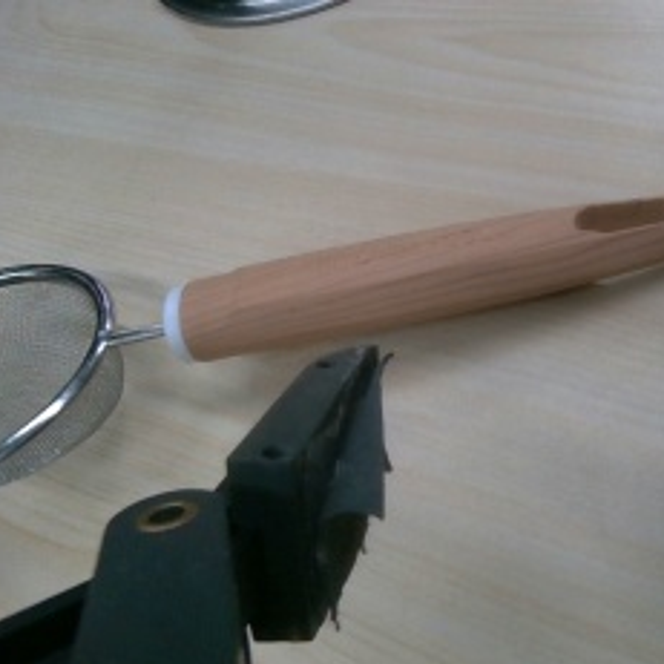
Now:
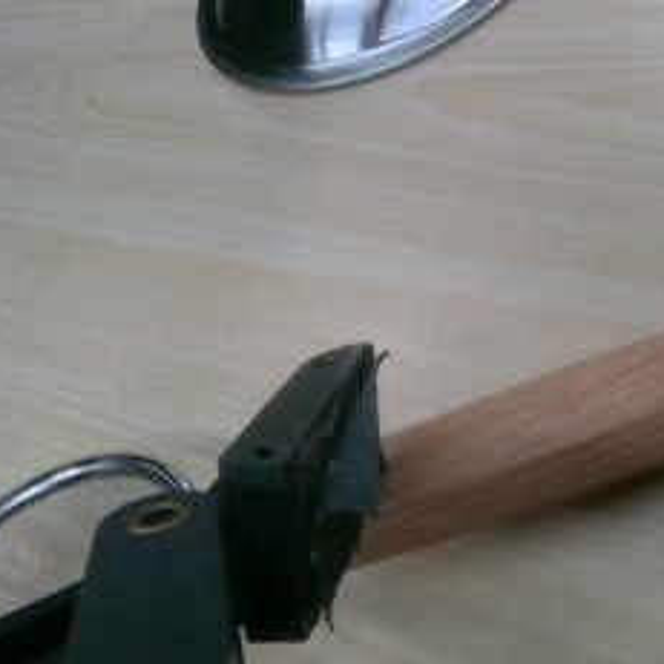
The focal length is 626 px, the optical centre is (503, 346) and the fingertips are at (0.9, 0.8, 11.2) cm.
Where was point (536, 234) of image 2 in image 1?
[402, 133]
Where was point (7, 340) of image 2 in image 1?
out of view
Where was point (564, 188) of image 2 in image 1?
[429, 102]
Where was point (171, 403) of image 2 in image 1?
[91, 253]
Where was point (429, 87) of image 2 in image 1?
[338, 26]
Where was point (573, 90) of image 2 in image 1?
[448, 34]
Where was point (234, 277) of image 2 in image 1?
[156, 161]
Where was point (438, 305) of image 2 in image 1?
[320, 181]
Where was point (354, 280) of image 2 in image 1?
[256, 163]
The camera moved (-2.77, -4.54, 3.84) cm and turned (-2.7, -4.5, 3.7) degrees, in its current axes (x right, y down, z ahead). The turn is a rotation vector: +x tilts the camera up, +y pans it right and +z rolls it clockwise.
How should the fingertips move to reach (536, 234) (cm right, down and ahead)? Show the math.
Same point in image 1: (402, 133)
Lens distortion: small
Without the rotation = (402, 133) rotated by (2.7, 4.5, -3.7) degrees = (436, 107)
Parallax in y = 107 − 234 = -127 px
Pixels from centre = 107 − 346 = -239 px
Depth = (focal length × move down − pixels from centre × move ahead) ÷ parallax = (626 × (-4.54) − (-239) × 3.84) ÷ (-127) = (-2842.04 − (-917.76)) ÷ (-127) = -1924.28 ÷ (-127) = 15.2 cm
Right of the camera = (x − centre x) × depth ÷ focal length = (536 − 503) × 15.2 ÷ 626 = 0.8 cm
Down from the camera = (y − centre y) × depth ÷ focal length = (234 − 346) × 15.2 ÷ 626 = -2.7 cm
Offset = (right, down, depth) − fingertips = (0.8, -2.7, 15.2) − (0.9, 0.8, 11.2) = (-0.1, -3.5, 4.0) cm
Would the fingertips close on that exact spot? no
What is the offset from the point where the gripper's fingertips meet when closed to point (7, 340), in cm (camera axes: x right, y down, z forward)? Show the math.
Same point in image 1: out of view, so can't triangulate
Depth by eye ≈ 19.1 cm
Right of the camera ≈ -15.3 cm
Down from the camera ≈ -0.2 cm
Offset = (right, down, depth) − fingertips = (-15.3, -0.2, 19.1) − (0.9, 0.8, 11.2) = (-16.2, -1.0, 7.9) cm
Would the fingertips close on that exact spot? no
